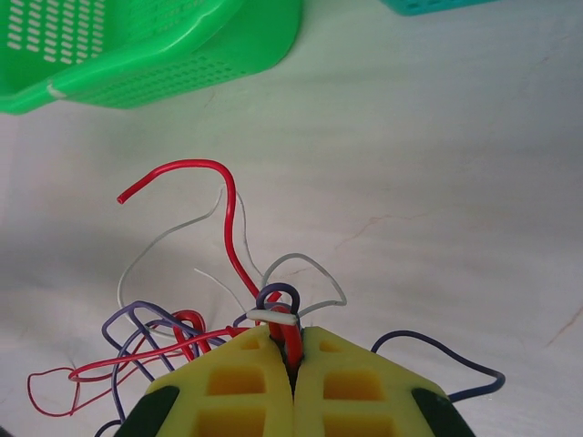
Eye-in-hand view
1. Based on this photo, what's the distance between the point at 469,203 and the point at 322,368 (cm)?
15.0
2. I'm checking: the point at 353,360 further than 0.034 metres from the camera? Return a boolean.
true
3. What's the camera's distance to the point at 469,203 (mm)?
186
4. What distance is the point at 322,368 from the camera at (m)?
0.071
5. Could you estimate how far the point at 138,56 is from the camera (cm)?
17.8
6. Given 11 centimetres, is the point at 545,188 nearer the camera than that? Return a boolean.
false
